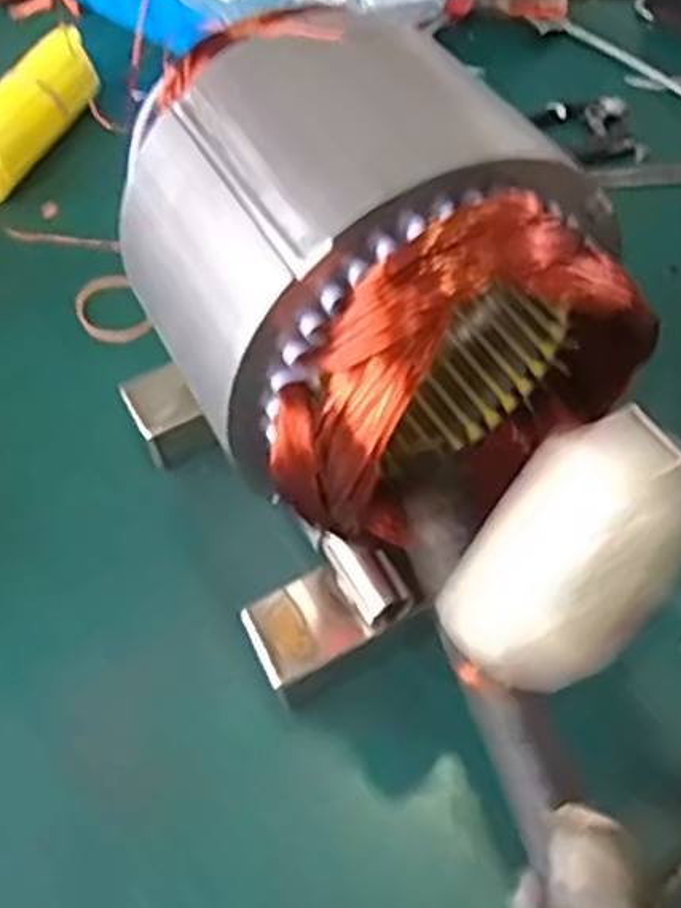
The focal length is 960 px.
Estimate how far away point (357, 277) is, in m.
0.284
